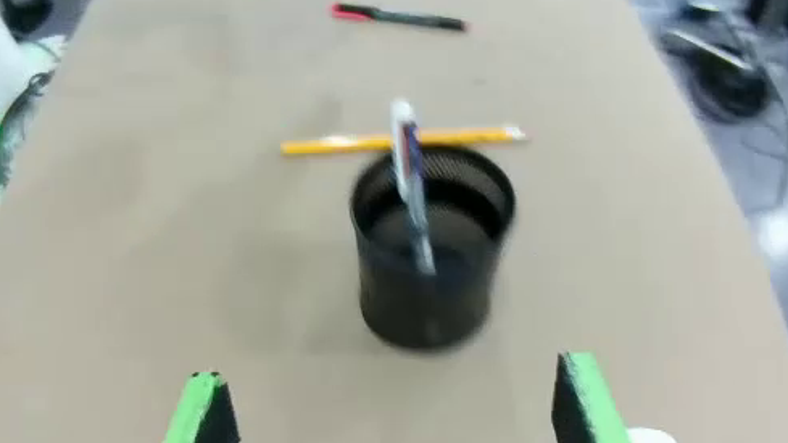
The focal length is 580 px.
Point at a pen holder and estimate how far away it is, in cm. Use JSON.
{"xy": [418, 310], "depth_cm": 30.3}
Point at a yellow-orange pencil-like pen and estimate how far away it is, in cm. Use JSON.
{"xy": [497, 134], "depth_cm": 43.4}
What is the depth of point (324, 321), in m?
0.35
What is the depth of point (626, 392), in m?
0.32
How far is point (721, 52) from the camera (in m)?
1.63
